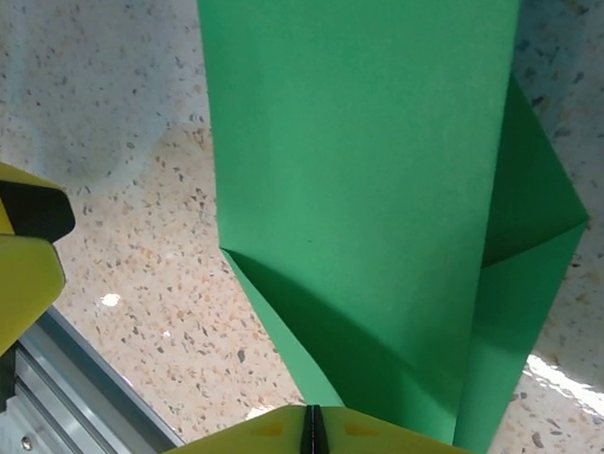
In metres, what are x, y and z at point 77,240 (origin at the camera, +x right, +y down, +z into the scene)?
(-0.105, 0.006, 0.216)

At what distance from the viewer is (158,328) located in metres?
0.192

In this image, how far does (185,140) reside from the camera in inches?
6.35

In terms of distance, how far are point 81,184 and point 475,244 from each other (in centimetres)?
17.4

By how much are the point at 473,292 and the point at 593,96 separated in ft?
0.148

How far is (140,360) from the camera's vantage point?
206mm

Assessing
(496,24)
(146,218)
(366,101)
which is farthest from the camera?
(146,218)

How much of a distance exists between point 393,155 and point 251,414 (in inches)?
4.53

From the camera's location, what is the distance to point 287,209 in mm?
128

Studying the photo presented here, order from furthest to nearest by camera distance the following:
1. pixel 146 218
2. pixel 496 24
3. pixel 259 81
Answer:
pixel 146 218
pixel 259 81
pixel 496 24

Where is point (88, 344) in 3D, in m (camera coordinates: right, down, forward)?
(-0.109, 0.060, 0.232)

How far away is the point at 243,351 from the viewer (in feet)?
0.540

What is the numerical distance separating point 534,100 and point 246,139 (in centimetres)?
7.4

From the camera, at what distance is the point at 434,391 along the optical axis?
0.107 m

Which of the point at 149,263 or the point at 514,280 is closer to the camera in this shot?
the point at 514,280

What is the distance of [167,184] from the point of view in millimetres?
171

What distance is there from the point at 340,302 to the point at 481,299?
0.116 ft

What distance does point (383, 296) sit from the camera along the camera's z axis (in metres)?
0.111

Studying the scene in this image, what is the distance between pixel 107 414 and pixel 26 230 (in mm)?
127

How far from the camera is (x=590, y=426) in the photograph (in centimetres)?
10.2

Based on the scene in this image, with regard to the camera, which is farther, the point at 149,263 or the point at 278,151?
the point at 149,263

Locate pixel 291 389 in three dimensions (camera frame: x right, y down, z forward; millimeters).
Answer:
(-3, 55, 155)

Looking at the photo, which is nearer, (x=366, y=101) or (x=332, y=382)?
(x=366, y=101)
